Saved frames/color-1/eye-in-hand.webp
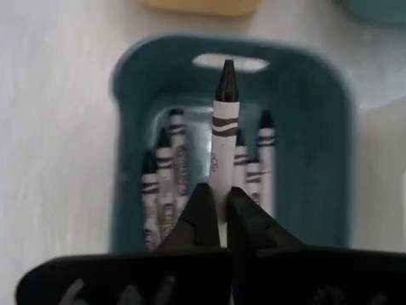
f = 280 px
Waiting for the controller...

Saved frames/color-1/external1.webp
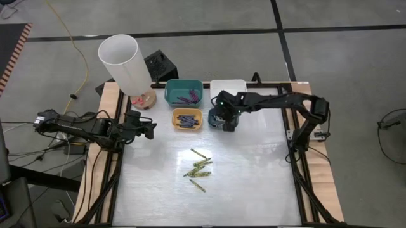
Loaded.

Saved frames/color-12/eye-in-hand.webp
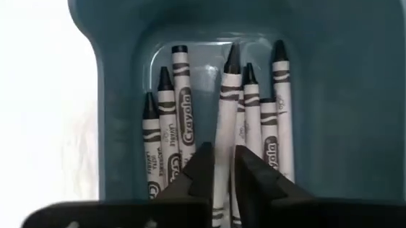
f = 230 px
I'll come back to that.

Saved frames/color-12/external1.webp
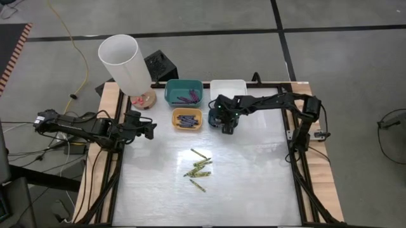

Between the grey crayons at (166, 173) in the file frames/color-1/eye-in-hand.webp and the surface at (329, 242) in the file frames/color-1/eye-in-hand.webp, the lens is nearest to the surface at (329, 242) in the file frames/color-1/eye-in-hand.webp.
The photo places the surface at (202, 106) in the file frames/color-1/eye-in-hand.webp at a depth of 166 mm.
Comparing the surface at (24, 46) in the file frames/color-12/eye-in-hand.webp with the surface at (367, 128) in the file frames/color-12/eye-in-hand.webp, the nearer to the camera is the surface at (367, 128) in the file frames/color-12/eye-in-hand.webp.
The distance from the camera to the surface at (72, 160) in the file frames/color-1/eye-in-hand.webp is 153 mm.
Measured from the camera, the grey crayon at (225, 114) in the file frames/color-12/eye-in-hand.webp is 116 mm away.
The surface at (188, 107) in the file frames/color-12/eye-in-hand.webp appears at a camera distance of 120 mm.
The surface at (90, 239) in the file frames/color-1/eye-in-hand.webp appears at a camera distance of 150 mm.
